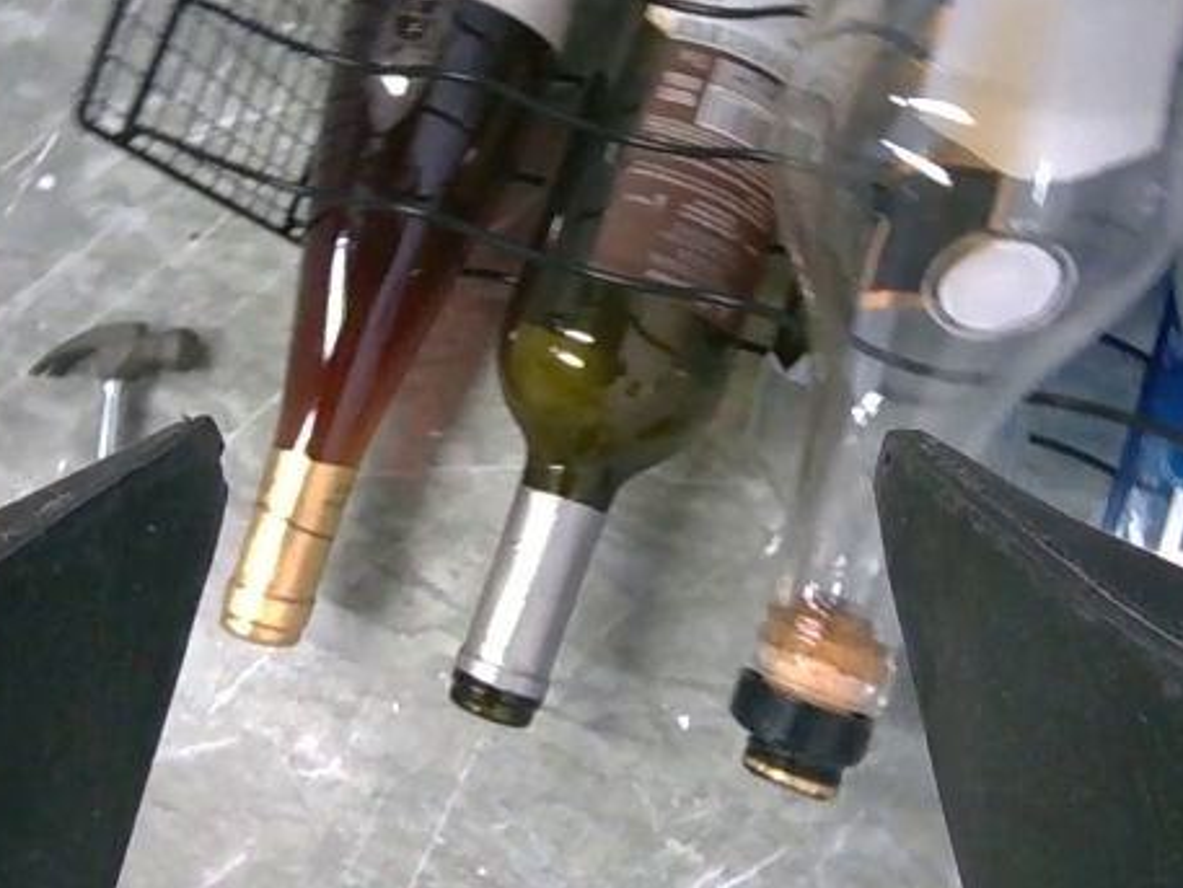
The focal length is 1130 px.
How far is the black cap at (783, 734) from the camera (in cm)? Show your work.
Physical size ≈ 2.6 cm
Edges: (730, 713), (853, 762)
Size in pixels = sqrt((853 - 730)^2 + (762 - 713)^2) = 132 px
Depth = focal length * physical size / size in pixels = 1130 * 2.6 / 132 = 22.3 cm
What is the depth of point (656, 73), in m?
0.343
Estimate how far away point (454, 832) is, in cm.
39.1
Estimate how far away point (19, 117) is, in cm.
47.5
